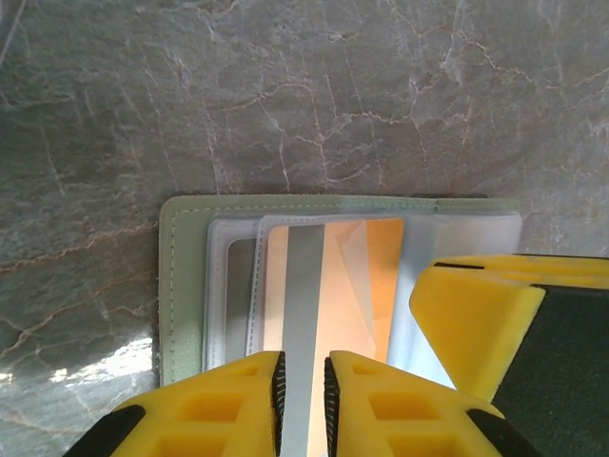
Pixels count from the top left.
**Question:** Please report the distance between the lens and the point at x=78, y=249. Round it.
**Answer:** Depth: 9 cm.

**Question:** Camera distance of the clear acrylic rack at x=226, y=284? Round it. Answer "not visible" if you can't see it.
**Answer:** not visible

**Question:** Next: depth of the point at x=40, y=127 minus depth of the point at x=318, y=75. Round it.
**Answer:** Around -3 cm, I think.

